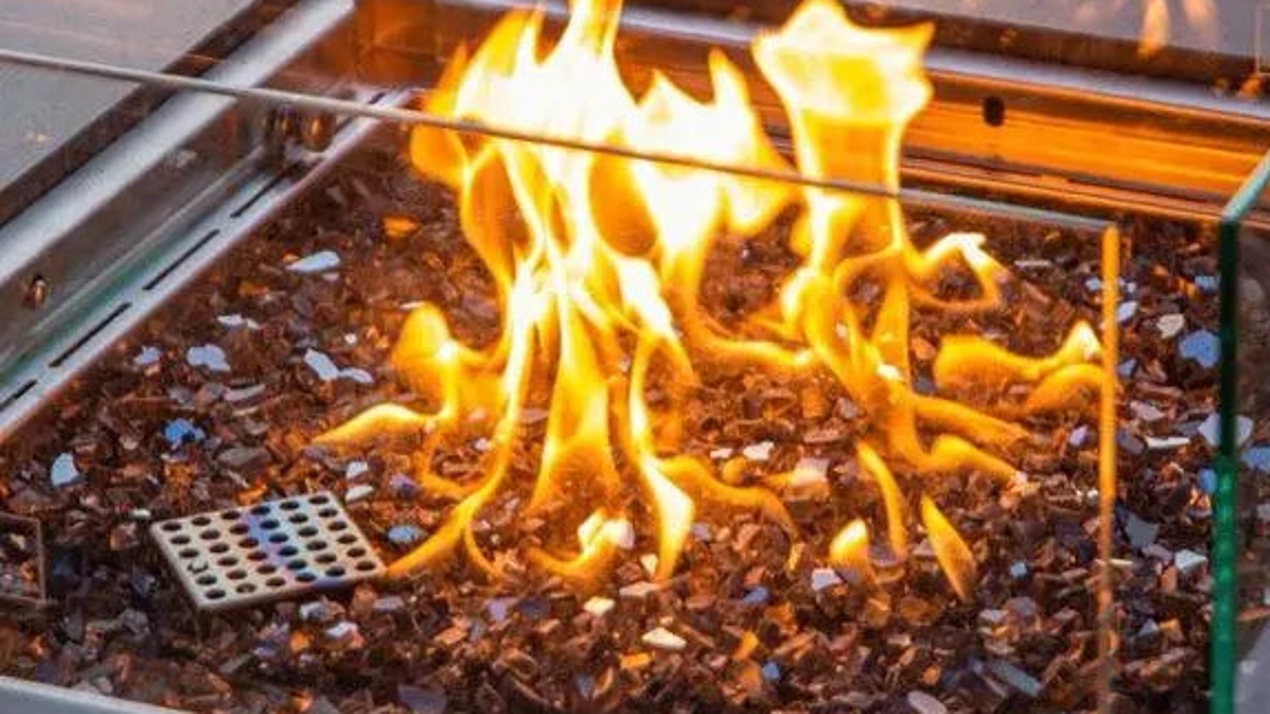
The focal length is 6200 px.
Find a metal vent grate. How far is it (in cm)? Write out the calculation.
Location: (268, 551)
Edge pixels: (164, 560), (372, 544)
Size in pixels = sqrt((372 - 164)**2 + (560 - 544)**2) = 209 px
Physical size ~ 5.5 cm
Distance from the camera = focal length * physical size / size in pixels = 6200 * 5.5 / 209 = 163.2 cm
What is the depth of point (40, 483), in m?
1.696
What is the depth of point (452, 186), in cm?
160.0
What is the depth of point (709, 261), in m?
1.558
